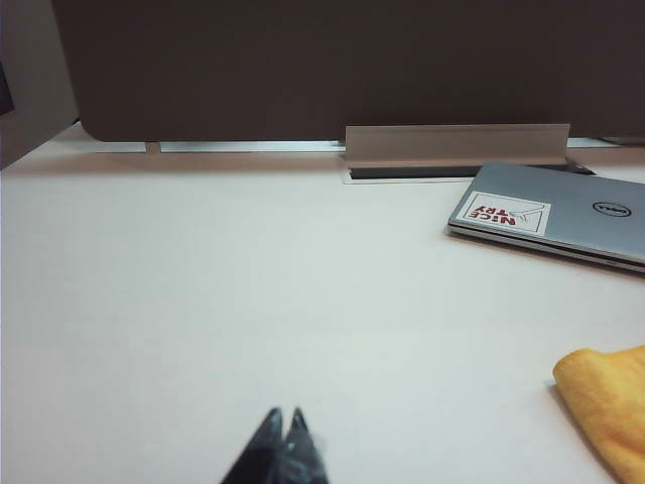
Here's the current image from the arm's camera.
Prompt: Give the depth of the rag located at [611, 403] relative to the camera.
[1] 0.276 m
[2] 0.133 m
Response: 1

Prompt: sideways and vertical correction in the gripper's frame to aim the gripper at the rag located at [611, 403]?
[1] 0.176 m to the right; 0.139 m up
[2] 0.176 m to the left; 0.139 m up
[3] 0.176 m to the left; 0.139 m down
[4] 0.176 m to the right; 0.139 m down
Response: 4

